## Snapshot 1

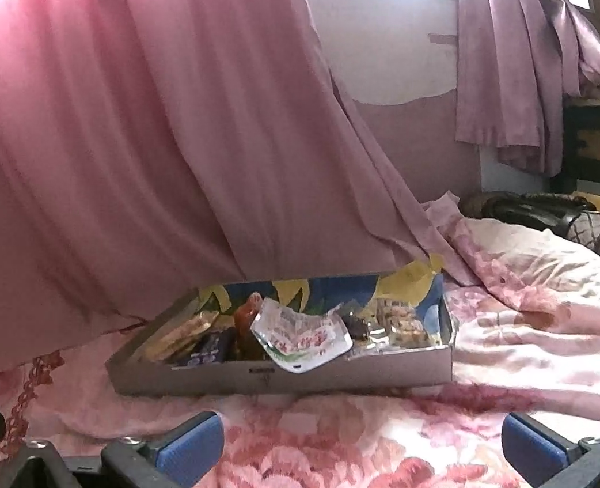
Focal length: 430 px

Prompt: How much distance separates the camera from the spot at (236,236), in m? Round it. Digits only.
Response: 0.69

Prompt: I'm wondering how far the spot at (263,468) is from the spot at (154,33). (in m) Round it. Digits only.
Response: 0.59

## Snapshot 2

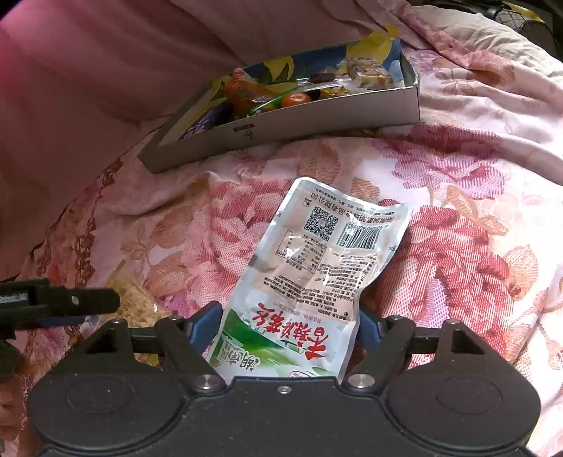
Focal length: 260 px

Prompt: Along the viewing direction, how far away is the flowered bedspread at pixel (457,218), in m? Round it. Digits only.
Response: 0.16

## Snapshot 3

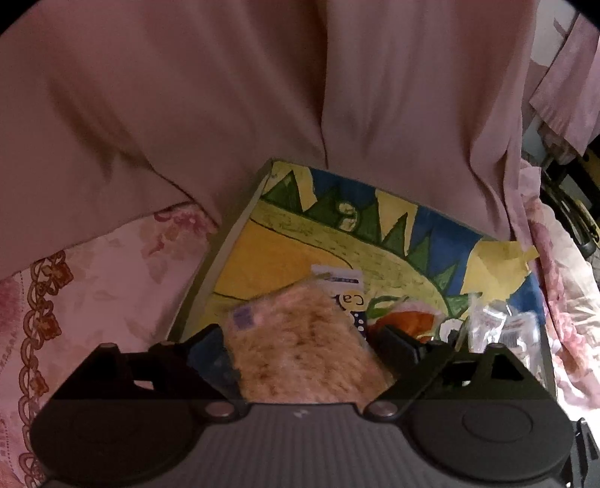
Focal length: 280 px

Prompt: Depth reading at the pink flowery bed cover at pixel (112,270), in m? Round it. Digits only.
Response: 0.19

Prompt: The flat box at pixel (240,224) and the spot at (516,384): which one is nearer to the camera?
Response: spot at (516,384)

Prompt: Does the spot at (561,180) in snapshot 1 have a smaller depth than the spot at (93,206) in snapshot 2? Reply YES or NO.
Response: NO

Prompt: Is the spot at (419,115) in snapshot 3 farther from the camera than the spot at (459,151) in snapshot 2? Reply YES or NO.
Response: YES

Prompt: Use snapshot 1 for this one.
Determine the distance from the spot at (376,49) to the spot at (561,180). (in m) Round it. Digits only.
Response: 0.51

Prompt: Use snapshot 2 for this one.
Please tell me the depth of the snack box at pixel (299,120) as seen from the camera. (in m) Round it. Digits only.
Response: 0.22

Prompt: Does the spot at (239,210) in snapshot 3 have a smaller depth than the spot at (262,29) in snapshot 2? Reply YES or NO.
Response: YES

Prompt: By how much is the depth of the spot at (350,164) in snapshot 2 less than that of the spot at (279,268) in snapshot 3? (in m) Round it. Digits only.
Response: 0.04

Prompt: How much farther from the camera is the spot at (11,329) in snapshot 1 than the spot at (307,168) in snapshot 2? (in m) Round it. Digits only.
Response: 0.32

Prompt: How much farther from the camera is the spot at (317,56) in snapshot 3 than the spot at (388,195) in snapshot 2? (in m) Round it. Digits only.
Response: 0.05

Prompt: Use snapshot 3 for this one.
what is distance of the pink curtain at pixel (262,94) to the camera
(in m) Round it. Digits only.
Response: 0.26

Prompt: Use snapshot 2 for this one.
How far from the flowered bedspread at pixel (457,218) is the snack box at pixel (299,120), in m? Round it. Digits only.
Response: 0.16

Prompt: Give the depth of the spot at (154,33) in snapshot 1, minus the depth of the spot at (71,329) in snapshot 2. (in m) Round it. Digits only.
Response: 0.35

